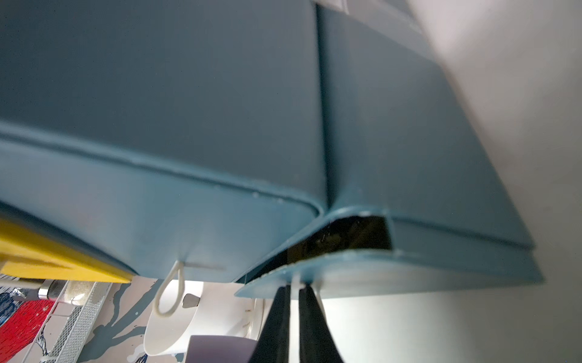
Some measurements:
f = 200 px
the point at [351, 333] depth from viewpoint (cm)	14.1
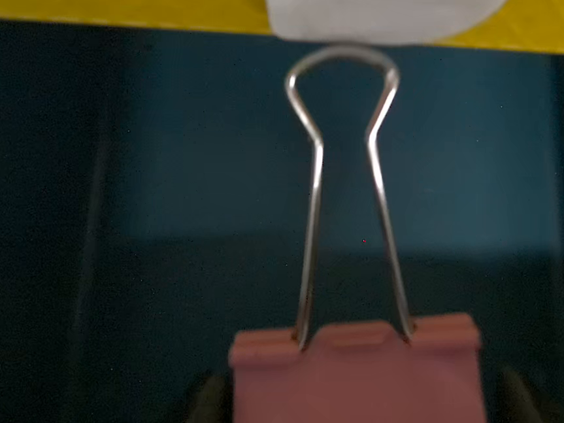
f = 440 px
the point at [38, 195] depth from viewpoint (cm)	14.5
